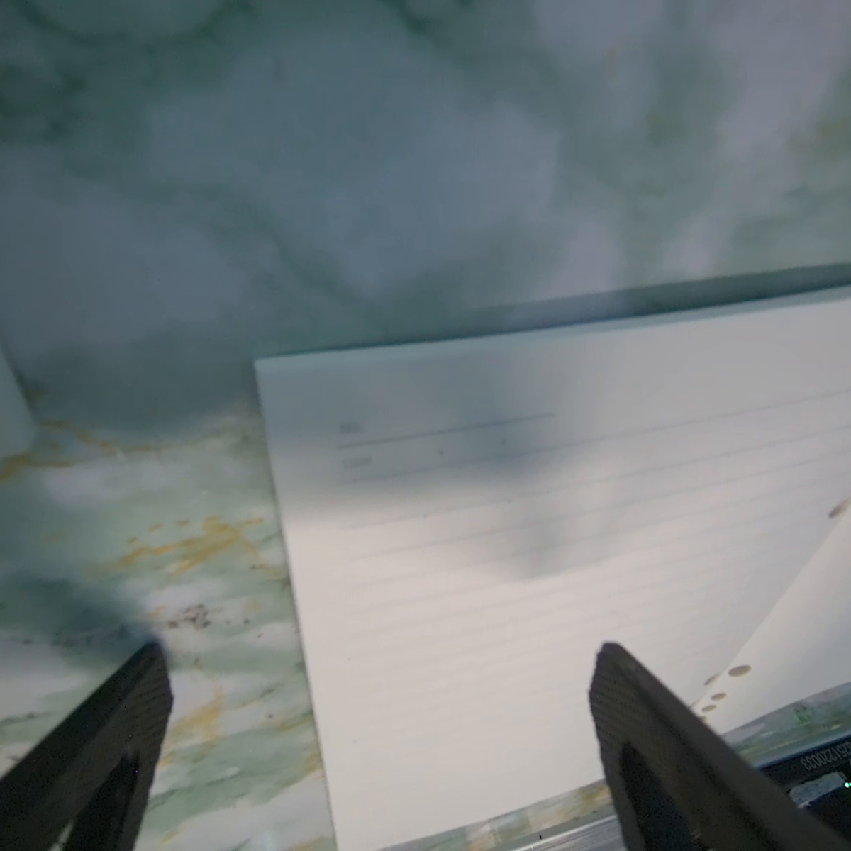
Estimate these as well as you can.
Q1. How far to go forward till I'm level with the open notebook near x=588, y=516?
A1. About 1.9 centimeters

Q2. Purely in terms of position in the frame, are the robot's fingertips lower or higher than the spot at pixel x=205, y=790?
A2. Higher

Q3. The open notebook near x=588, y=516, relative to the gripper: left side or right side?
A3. Right

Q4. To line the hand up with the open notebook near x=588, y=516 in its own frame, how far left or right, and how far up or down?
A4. Right 4.8 centimeters, up 2.1 centimeters

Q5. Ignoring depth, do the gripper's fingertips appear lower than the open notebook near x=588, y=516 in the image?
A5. Yes

